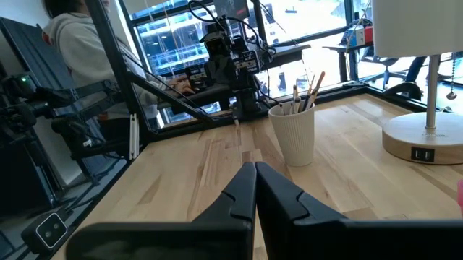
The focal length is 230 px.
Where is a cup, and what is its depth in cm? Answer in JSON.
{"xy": [294, 126], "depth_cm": 40.1}
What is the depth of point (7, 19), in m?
2.168
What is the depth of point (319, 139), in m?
0.521
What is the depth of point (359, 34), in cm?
222.6
